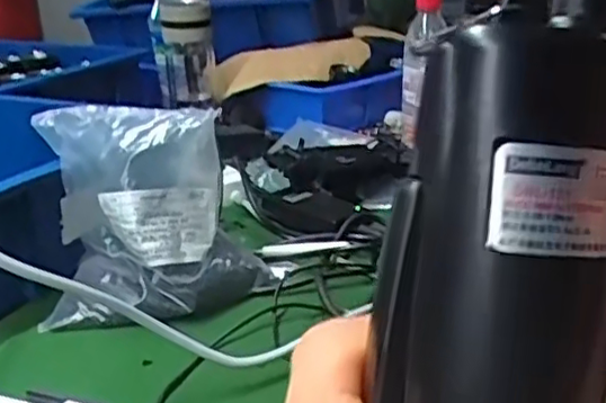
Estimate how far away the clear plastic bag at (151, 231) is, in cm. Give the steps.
Edge pixels: (31, 117), (268, 280)
Real span ~ 23.4 cm
Span in pixels = sqrt((268 - 31)**2 + (280 - 117)**2) = 288 px
Focal length ~ 710 px
Distance from the camera = focal length * real span / span in pixels = 710 * 23.4 / 288 = 57.7 cm
